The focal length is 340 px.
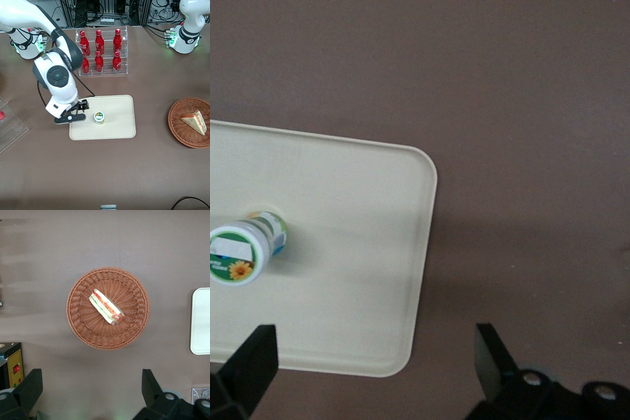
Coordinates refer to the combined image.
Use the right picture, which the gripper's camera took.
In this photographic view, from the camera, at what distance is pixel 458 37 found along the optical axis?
0.350 meters

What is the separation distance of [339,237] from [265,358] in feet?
0.823

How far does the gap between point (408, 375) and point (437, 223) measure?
0.629 ft

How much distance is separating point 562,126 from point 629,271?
194 millimetres

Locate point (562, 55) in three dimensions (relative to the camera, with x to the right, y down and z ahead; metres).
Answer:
(0.151, -0.164, 0.365)

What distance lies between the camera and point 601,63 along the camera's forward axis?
14.59 inches

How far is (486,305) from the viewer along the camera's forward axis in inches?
15.89

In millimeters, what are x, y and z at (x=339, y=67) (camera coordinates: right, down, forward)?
(-83, -146, 341)

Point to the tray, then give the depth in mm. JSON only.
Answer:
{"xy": [351, 218], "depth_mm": 367}

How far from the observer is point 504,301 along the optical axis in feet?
1.330

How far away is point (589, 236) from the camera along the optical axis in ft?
1.323

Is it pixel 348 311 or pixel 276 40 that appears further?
pixel 348 311

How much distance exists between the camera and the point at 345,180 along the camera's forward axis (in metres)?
0.360

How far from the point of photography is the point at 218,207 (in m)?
0.349

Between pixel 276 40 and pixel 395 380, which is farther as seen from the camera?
pixel 395 380

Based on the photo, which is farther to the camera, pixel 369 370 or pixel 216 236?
pixel 369 370

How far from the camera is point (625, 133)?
0.387 m

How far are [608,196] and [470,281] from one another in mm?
186
